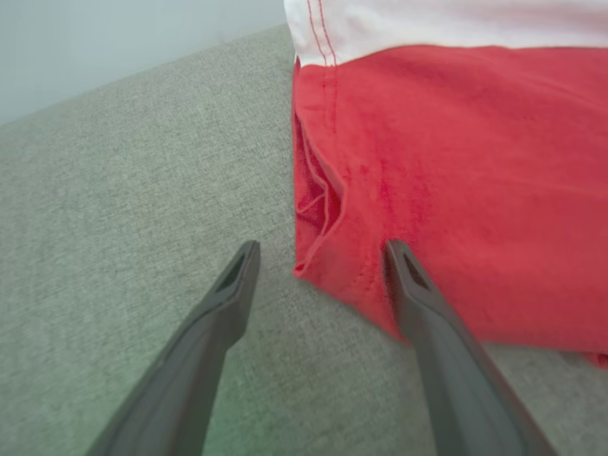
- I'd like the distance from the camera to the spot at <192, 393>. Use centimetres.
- The camera is 6.2 cm from the spot at <192, 393>.
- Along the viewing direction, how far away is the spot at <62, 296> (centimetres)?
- It's about 9.5 cm away.
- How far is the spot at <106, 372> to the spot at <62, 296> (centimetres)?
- I get 3.0 cm.
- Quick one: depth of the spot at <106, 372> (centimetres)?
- Close to 8.3 cm.
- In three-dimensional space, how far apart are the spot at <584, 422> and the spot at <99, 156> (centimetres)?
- Around 18.7 cm.
